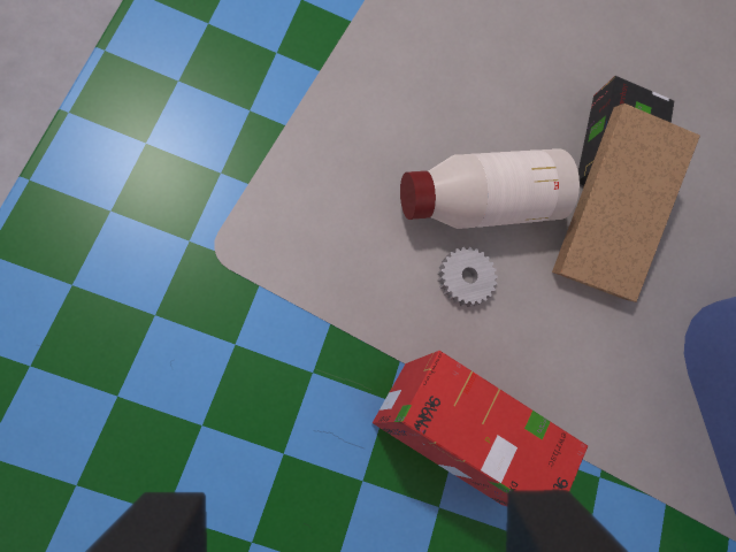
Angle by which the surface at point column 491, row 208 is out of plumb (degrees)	39
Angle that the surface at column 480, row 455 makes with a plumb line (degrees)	90
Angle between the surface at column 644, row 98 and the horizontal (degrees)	0
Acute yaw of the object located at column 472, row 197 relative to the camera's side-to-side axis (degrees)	10
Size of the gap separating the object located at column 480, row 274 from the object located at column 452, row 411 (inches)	2.0
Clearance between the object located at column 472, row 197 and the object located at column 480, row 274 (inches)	0.5
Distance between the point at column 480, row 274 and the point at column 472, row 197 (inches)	2.2
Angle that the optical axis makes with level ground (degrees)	71
